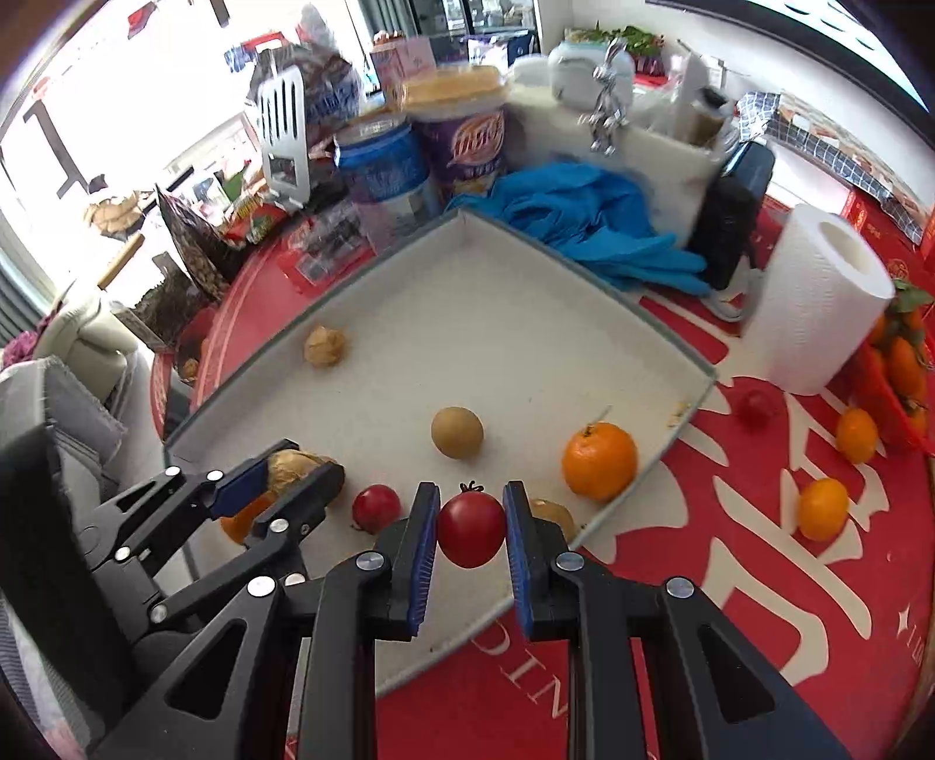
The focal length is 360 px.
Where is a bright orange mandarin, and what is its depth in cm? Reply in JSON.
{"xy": [599, 460], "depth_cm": 14.3}
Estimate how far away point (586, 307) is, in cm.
20.6
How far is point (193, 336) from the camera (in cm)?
35.9
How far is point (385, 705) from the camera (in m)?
0.13
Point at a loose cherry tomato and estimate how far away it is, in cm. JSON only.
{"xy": [755, 407], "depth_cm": 15.7}
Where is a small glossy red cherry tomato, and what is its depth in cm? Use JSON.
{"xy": [471, 529], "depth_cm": 10.5}
